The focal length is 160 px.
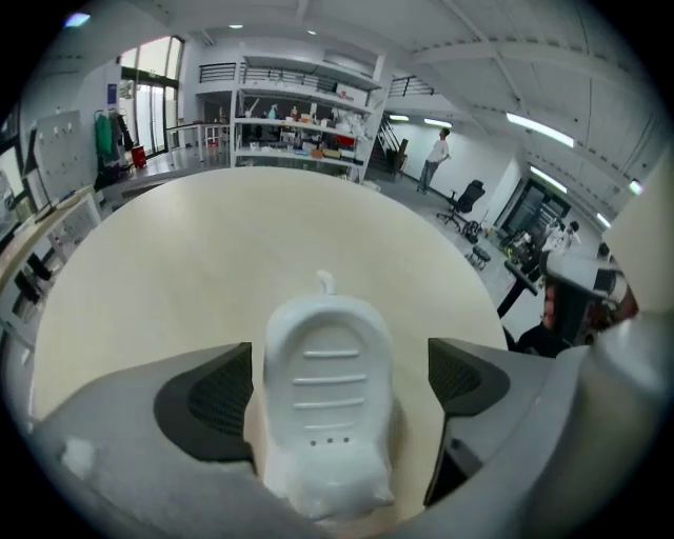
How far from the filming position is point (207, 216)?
272 mm

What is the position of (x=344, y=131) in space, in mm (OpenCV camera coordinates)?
(91, -1820, 1779)

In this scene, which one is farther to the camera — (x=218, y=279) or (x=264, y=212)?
(x=264, y=212)

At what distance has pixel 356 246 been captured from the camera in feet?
0.971

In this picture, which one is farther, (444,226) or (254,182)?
(444,226)

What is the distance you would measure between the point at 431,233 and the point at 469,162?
199.31 inches

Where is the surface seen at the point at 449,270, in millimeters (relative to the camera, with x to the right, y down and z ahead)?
(233, 12, 293)

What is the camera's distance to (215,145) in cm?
323.8

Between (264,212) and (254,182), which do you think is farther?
(254,182)

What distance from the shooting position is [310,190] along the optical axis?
0.494 meters

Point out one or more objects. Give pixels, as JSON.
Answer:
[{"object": "white ribbed soap dish", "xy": [328, 401]}]

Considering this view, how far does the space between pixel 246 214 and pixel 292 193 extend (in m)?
0.184

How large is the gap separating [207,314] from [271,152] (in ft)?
7.279

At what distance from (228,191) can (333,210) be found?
30.8cm

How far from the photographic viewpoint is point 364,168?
2216mm

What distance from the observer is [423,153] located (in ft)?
13.670

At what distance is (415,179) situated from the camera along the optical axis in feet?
15.575

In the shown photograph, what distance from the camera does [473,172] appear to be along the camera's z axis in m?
3.141
